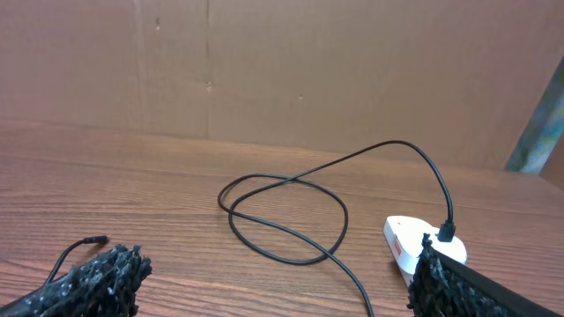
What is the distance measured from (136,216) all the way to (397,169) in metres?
0.472

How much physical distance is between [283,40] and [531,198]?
54.2 cm

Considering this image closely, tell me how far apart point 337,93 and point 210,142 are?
288mm

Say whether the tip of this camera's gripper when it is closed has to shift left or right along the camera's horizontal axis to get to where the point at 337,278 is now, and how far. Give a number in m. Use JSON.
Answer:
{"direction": "right", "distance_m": 0.065}

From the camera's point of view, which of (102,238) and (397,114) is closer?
(102,238)

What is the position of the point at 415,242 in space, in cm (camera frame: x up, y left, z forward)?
(-9.1, -14.5, 30.4)

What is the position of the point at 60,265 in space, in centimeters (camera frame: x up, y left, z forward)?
(-11.3, 22.7, 29.4)

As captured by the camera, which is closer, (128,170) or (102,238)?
(102,238)

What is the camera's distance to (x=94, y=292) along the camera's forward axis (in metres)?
0.072

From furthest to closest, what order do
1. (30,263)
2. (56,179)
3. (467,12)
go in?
1. (467,12)
2. (56,179)
3. (30,263)

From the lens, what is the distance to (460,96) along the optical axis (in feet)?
1.857

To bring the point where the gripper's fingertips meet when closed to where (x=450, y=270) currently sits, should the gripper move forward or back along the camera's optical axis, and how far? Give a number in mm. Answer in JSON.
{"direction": "back", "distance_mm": 18}

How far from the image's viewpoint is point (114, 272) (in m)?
0.080

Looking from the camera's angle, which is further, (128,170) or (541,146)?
(541,146)

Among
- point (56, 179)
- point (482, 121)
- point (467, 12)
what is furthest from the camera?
point (482, 121)

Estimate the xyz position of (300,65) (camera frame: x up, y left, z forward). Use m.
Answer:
(0.180, -0.040, 0.563)

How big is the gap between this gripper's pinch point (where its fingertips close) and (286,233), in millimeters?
289

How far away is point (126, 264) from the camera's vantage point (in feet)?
0.283

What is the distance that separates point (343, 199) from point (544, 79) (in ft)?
1.526

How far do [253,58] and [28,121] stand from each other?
0.532 m

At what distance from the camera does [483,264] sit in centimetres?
35.2

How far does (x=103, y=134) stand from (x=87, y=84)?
0.359 ft

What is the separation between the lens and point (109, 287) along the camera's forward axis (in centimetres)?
7.8

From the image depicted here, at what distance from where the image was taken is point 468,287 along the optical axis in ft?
0.227

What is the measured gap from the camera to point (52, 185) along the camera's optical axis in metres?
0.430

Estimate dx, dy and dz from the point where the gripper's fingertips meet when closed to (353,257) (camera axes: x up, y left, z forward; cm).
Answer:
(-8.7, -9.0, 25.1)

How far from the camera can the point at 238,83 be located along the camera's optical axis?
0.585 metres
